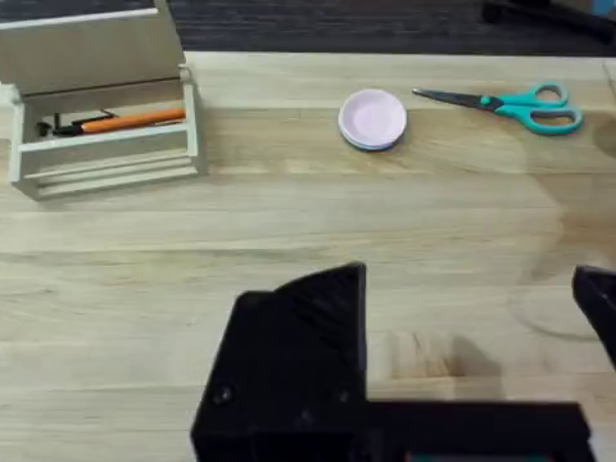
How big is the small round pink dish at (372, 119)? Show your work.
Physical size ≈ 8.2 cm
Edges: (349, 96), (395, 142)
Size in the image = sqrt((395 - 349)^2 + (142 - 96)^2) = 65 px
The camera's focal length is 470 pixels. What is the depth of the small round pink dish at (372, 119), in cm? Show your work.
Distance from the camera = focal length * physical size / size in the image = 470 * 8.2 / 65 = 59.3 cm
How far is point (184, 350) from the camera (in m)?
0.457
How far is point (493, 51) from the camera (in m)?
1.834
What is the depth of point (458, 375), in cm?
46.1
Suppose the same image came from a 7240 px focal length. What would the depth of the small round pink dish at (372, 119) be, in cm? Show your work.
Distance from the camera = focal length * physical size / size in the image = 7240 * 8.2 / 65 = 913.4 cm
